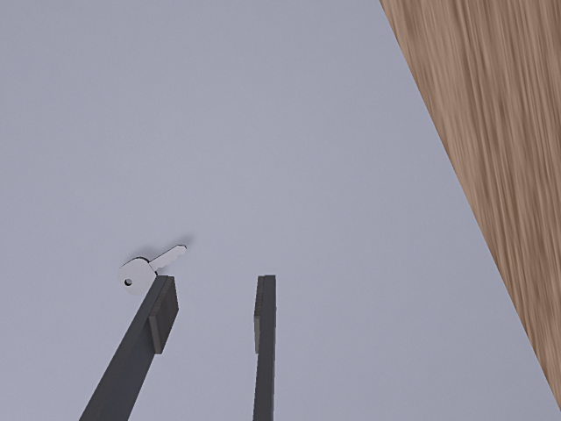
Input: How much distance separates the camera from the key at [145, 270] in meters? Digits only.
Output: 0.207
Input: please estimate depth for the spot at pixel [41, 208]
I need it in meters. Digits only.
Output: 0.199
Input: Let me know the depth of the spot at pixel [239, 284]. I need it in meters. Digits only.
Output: 0.218
